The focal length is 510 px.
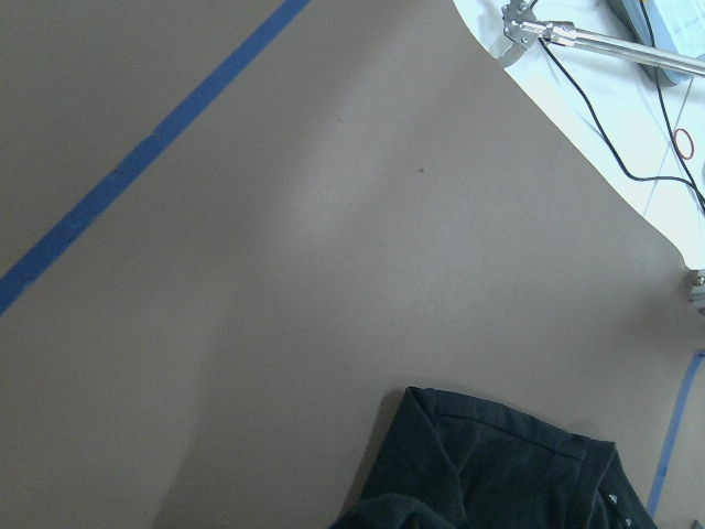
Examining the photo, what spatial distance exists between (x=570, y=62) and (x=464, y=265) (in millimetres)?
389

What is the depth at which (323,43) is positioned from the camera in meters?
0.30

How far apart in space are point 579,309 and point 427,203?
141mm

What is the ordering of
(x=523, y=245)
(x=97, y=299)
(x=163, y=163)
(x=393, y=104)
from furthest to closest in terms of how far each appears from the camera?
(x=523, y=245) > (x=393, y=104) > (x=163, y=163) > (x=97, y=299)

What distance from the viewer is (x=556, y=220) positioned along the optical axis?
0.37 meters

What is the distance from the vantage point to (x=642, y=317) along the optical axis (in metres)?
0.39

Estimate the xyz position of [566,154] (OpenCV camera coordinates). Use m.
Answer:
(0.161, -0.085, 0.385)

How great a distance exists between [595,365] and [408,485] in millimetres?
172

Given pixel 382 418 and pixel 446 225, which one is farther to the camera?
pixel 446 225

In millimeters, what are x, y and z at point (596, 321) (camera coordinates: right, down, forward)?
(175, 39, 368)

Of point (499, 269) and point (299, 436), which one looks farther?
point (499, 269)

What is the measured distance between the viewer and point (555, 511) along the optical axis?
31.6cm

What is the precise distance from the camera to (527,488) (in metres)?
0.31

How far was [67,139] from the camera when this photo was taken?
231mm

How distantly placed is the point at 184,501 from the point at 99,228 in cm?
12.8

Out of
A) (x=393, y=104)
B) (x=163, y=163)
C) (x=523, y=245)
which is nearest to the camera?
(x=163, y=163)

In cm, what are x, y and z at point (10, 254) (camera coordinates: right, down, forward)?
(-14.3, -0.6, 21.3)

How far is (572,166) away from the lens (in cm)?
38.5

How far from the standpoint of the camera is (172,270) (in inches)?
9.52

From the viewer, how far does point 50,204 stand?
223 millimetres

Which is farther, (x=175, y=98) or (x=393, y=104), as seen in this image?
(x=393, y=104)

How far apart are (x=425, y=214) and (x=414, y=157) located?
0.04 m

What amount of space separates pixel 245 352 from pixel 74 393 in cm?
7.5
